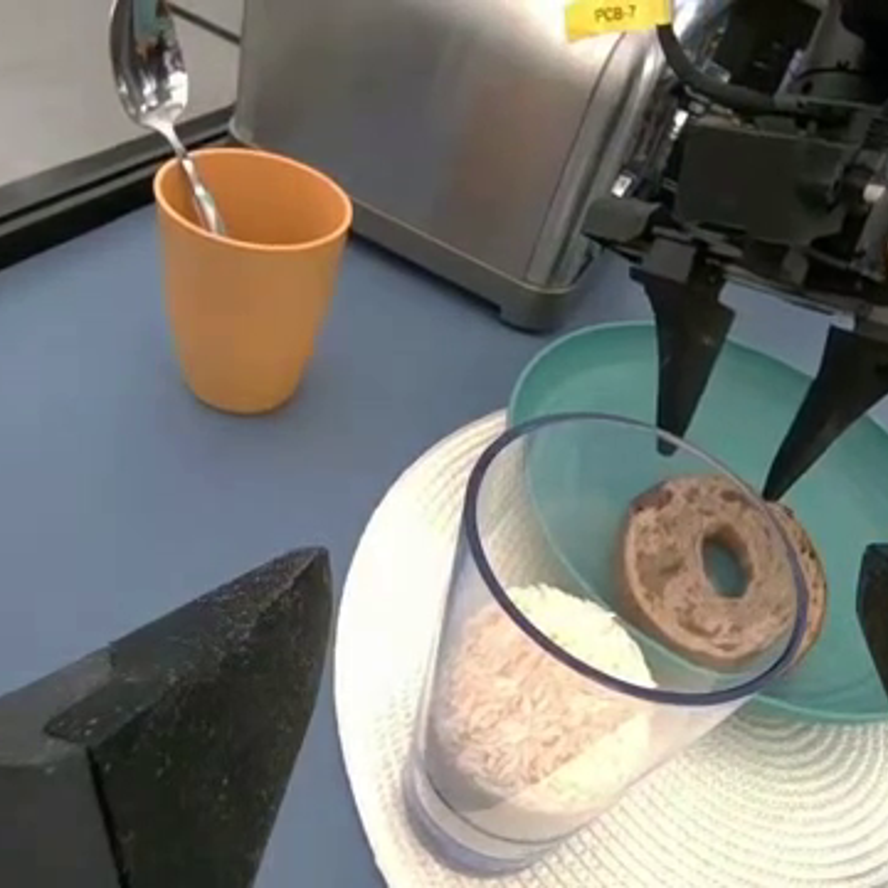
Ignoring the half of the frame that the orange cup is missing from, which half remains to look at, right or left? left
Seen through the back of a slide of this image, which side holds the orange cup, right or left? right
